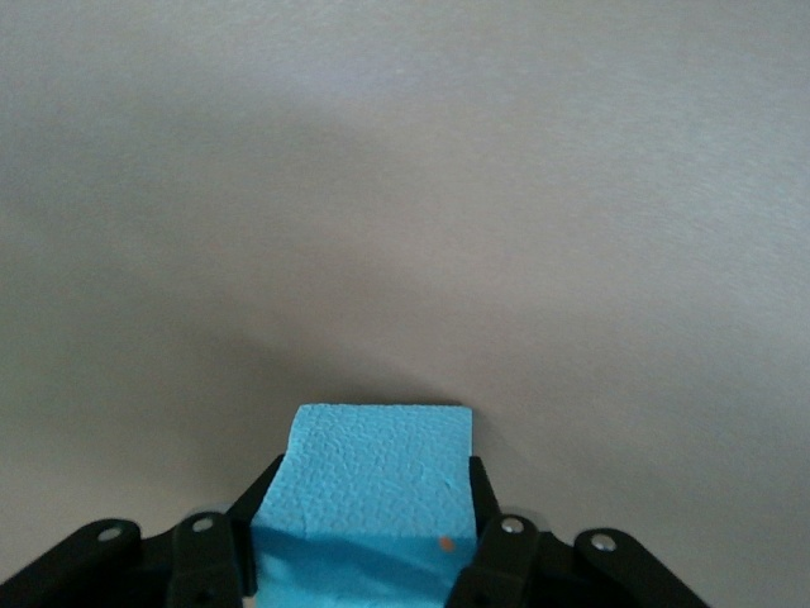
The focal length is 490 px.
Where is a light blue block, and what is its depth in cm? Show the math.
Pixel: (367, 493)
Endpoints: (262, 506), (472, 506)
Apparent span = 472 - 262 = 210 px
Real span ≈ 5.1 cm
Depth = focal length × real span / apparent span = 490 × 5.1 / 210 = 11.9 cm
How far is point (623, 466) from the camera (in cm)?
16.8
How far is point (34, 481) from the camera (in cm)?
19.5
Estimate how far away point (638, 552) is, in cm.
10.4
